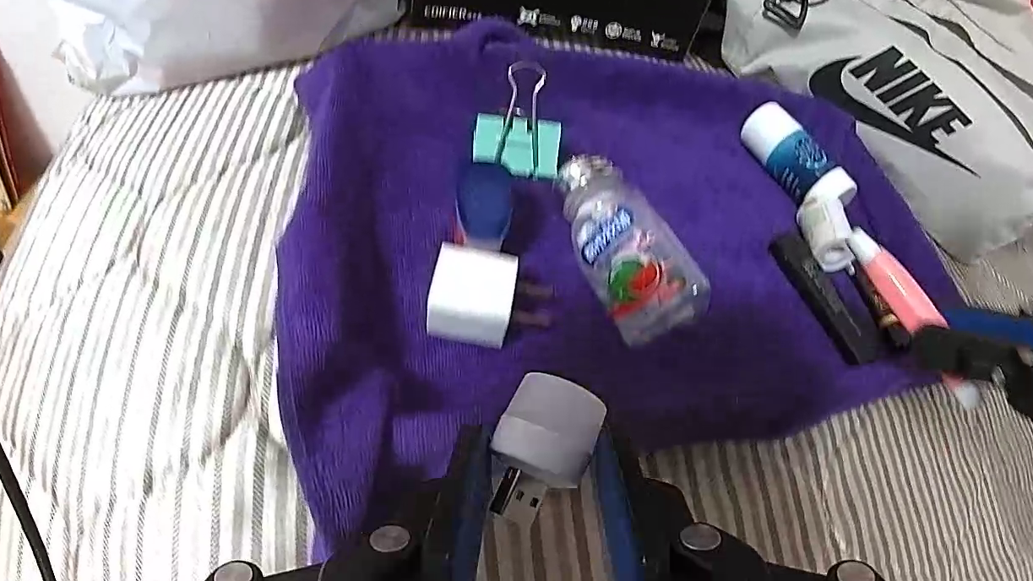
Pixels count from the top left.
the white charger cube at x=472, y=290 depth: 173 millimetres
the white charger cube at x=472, y=290 width (real): 28 millimetres
